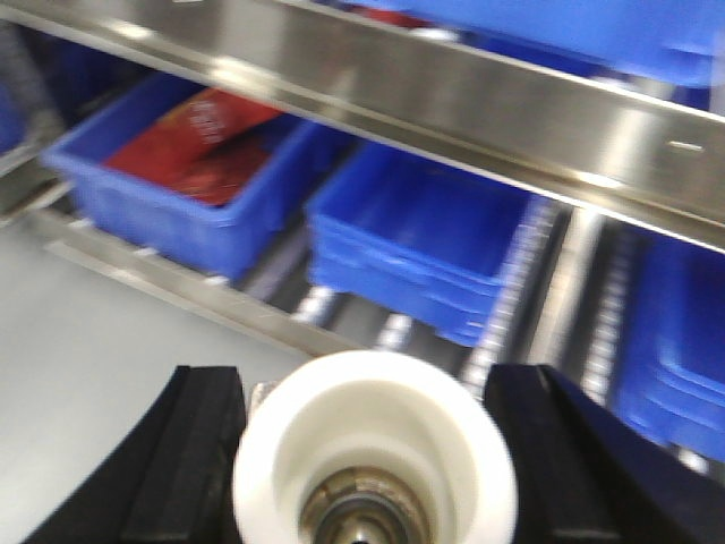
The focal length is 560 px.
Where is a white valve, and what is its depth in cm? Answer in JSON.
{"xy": [368, 448], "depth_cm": 12.2}
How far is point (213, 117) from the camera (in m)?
1.104
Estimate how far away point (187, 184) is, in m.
1.008
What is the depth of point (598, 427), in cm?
9.8
